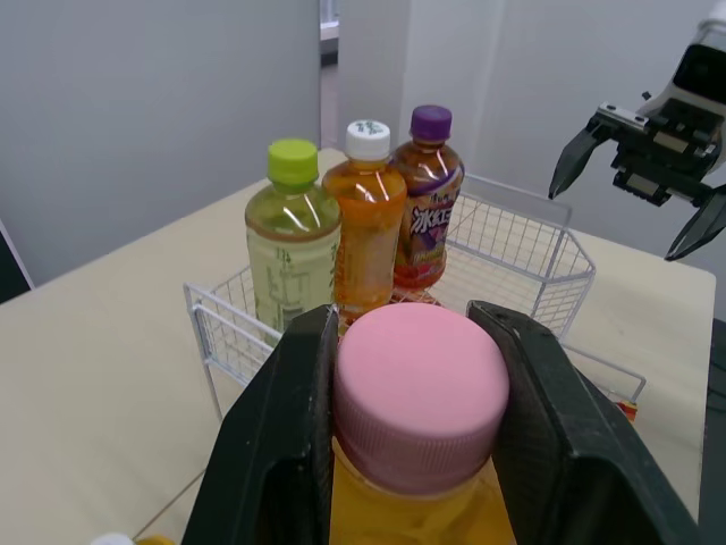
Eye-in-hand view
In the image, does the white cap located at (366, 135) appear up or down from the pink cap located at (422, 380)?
Up

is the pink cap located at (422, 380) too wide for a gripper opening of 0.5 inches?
Yes

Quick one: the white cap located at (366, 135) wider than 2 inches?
No

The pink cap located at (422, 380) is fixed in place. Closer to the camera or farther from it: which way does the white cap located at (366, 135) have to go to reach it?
Closer

